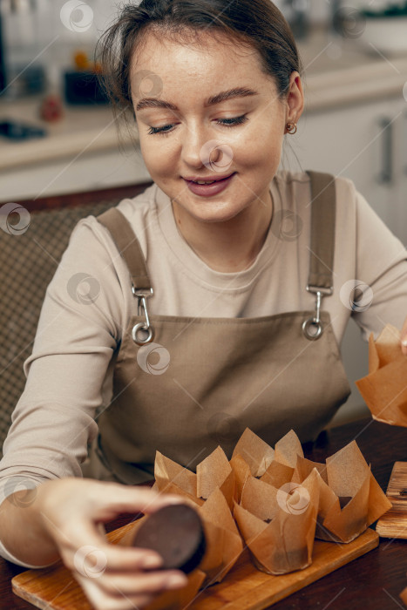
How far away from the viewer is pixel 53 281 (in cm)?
106

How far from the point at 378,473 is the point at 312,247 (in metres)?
0.40

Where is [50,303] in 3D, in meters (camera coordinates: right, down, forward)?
(-0.20, 0.00, 1.02)

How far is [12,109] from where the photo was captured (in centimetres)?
225

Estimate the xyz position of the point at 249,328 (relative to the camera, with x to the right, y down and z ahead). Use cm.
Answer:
(6, 3, 108)

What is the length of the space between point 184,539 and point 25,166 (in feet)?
4.71

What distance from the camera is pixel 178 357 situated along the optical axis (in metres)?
1.05

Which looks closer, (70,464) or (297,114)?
(70,464)

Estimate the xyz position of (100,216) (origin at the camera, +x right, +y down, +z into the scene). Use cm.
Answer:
(-14, -12, 111)

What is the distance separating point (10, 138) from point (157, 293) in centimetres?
96

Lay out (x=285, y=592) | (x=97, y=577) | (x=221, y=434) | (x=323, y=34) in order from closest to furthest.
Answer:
(x=97, y=577) → (x=285, y=592) → (x=221, y=434) → (x=323, y=34)

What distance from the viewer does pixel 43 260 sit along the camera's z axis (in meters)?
1.28

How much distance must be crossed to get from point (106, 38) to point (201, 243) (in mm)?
307

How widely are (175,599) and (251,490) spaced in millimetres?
159

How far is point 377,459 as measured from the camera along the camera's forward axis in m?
0.92

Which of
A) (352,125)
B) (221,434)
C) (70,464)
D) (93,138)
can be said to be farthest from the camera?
(352,125)

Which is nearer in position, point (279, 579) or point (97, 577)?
point (97, 577)

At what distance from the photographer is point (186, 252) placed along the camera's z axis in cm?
112

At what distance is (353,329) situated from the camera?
231 centimetres

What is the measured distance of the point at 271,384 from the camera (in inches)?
42.9

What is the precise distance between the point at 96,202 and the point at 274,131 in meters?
0.46

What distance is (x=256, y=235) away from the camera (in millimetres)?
1152

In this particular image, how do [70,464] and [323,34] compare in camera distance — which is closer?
[70,464]
